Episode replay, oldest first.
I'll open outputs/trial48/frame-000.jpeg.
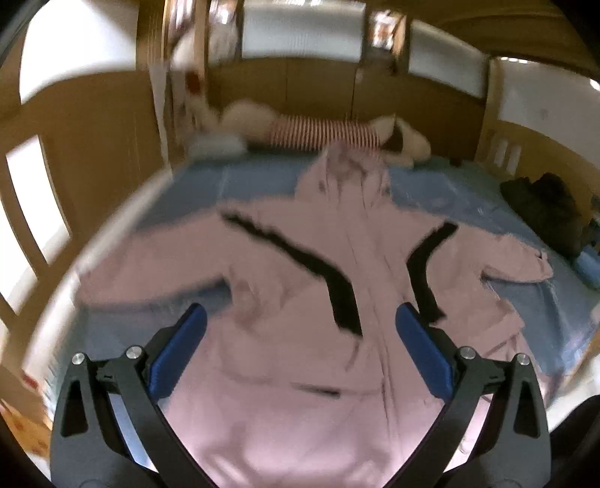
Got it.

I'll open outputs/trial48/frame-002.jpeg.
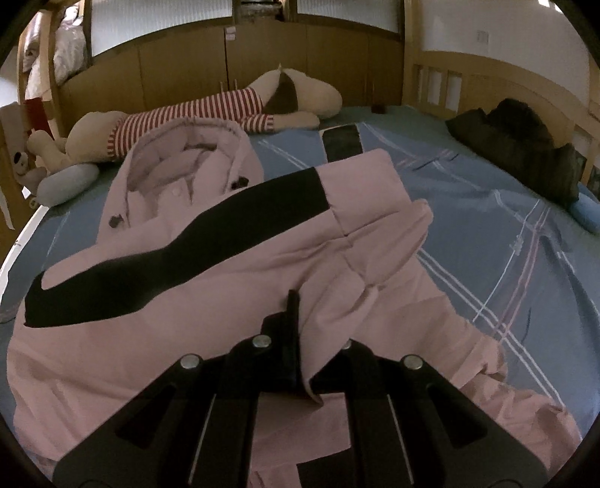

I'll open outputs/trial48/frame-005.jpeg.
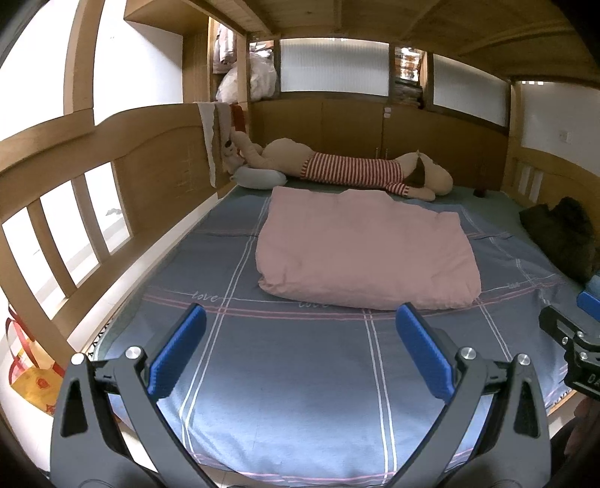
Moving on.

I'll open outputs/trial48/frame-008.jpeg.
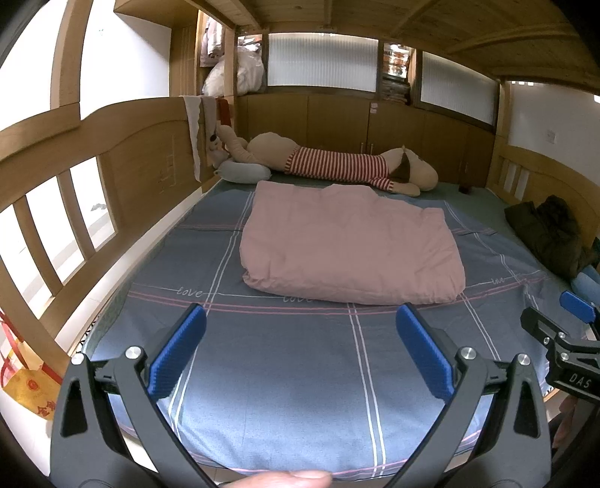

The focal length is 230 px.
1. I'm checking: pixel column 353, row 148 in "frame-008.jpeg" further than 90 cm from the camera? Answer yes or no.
Yes.
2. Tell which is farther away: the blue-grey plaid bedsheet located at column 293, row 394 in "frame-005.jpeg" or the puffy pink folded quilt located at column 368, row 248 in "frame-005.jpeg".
puffy pink folded quilt
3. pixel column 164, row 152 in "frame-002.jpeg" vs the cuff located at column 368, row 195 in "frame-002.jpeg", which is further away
pixel column 164, row 152 in "frame-002.jpeg"
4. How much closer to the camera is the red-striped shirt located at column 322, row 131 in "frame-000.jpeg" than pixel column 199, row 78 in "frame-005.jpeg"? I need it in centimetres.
108.6
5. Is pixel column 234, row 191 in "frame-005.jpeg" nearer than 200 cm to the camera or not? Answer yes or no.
Yes.
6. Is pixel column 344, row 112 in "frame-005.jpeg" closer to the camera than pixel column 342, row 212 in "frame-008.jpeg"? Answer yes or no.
No.
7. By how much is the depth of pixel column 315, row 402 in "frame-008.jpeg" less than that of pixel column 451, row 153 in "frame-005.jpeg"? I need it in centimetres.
93.5
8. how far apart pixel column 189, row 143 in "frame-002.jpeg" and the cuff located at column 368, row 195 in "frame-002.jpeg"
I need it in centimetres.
44.7
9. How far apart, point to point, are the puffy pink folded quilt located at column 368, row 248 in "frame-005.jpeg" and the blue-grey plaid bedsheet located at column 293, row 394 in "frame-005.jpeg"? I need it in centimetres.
31.9
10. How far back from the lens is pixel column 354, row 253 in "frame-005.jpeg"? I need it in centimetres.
46.4
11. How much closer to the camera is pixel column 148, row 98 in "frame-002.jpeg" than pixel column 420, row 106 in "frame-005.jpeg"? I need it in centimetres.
60.9
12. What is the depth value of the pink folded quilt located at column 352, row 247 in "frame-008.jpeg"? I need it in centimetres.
47.0
